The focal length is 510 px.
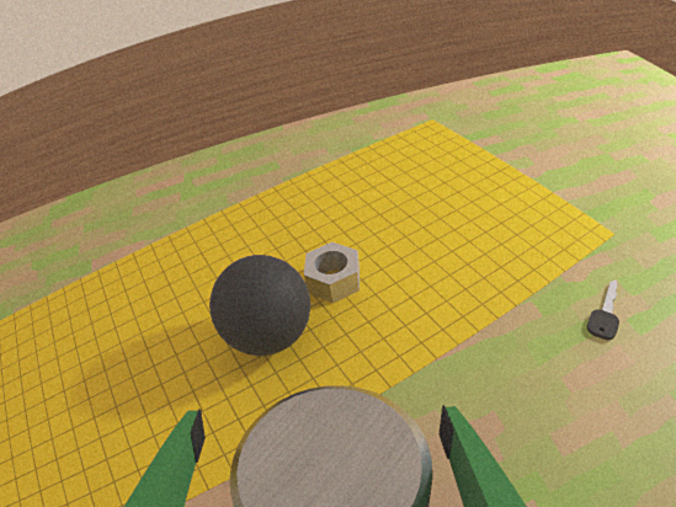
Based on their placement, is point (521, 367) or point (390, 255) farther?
point (390, 255)

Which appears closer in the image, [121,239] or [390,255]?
[390,255]

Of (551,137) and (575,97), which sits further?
(575,97)

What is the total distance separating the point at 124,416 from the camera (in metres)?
0.315

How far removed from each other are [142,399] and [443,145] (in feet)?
1.215

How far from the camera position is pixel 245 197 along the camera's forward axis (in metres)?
0.483

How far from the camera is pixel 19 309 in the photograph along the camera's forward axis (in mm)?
406

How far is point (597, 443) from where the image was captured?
0.263 meters

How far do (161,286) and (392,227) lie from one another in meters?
0.198

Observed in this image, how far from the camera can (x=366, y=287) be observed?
378 mm

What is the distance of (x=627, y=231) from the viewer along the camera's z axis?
38.8cm

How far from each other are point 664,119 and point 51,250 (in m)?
0.705

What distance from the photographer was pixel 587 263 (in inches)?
14.50

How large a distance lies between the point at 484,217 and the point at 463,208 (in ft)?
0.068

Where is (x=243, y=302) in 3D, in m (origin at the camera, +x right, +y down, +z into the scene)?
(-0.056, 0.029, 0.300)

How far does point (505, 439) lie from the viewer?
0.277m

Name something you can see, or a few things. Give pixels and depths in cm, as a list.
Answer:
- ball (260, 305): 29.9 cm
- can (333, 475): 16.6 cm
- key (605, 316): 32.5 cm
- nut (333, 262): 39.0 cm

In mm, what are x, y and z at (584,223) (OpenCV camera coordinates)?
(210, -26, 401)
